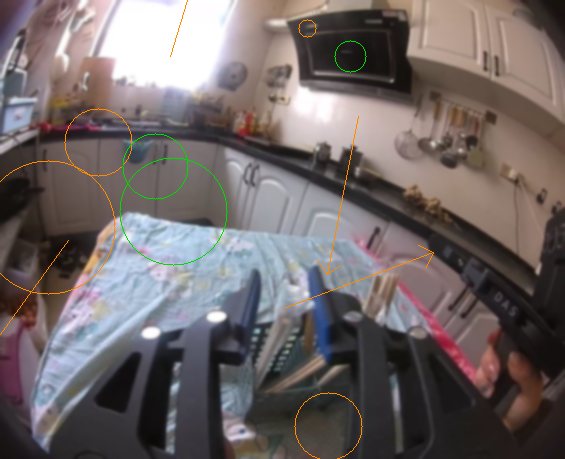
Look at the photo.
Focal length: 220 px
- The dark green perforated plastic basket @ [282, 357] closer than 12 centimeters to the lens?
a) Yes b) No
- b)
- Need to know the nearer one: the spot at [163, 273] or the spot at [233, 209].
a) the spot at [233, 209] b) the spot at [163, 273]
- b)
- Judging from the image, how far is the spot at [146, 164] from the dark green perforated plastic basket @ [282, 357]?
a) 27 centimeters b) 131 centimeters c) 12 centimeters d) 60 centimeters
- b)
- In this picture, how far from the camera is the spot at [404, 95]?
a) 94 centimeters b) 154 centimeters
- a)
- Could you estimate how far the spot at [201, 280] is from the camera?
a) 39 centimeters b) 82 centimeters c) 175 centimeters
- a)
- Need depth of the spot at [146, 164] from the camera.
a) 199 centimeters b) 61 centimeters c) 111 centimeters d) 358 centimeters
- c)
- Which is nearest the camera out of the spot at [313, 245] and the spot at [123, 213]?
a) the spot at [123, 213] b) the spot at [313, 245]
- b)
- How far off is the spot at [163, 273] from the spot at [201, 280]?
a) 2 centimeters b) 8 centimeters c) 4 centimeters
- b)
